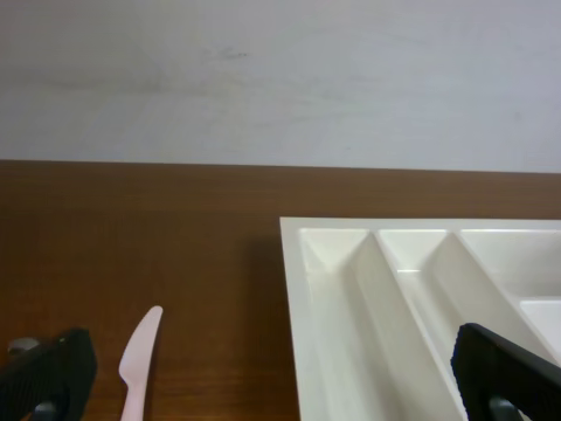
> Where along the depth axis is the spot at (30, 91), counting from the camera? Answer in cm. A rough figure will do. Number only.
54
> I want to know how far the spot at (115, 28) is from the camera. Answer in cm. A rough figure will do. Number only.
51
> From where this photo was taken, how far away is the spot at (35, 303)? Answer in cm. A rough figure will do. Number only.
33
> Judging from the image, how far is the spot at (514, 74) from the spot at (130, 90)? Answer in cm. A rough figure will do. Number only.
58
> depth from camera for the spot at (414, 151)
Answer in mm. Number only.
621
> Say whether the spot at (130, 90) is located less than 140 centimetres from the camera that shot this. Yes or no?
Yes
